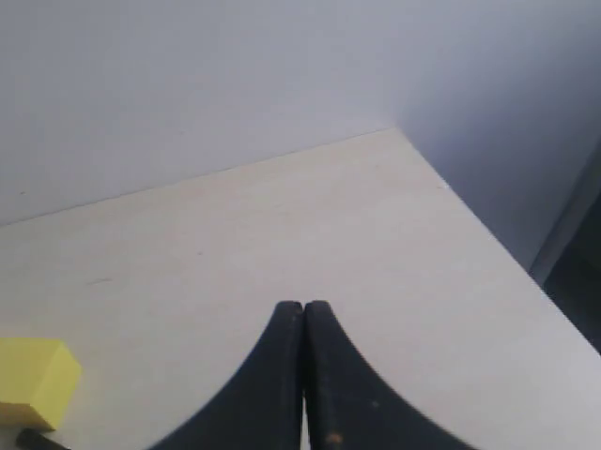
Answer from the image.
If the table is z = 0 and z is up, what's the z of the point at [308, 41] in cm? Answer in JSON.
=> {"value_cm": 18.9}
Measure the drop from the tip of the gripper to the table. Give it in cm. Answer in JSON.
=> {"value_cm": 34.4}
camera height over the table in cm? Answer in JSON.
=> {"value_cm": 45.3}
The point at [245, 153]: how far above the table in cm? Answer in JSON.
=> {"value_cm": 3.1}
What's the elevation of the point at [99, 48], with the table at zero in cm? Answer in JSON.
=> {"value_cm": 22.6}
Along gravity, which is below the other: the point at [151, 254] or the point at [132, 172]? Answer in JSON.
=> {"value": "point at [151, 254]"}
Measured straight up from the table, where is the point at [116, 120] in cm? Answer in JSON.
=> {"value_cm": 13.2}
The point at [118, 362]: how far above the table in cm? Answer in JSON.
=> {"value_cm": 0.0}
